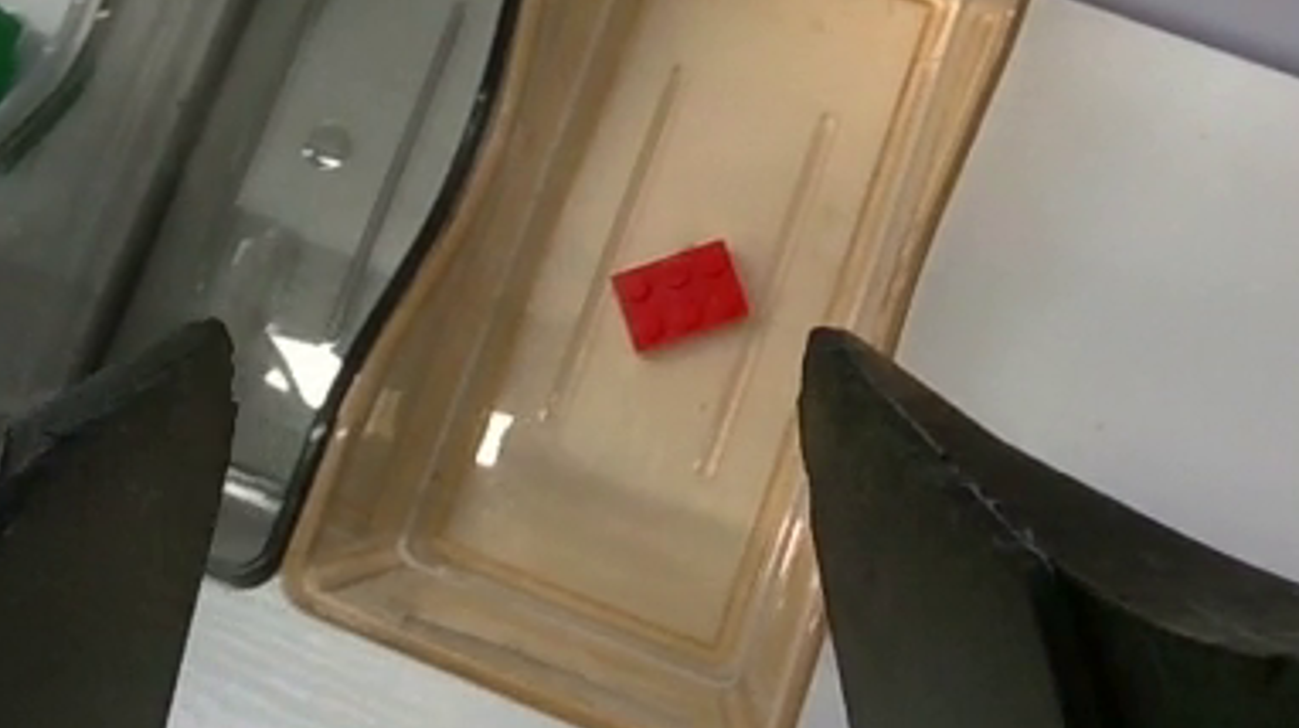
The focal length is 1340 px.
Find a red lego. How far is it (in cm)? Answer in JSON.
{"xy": [685, 294], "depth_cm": 26.3}
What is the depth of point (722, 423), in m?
0.27
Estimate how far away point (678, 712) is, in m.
0.21
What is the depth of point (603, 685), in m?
0.21
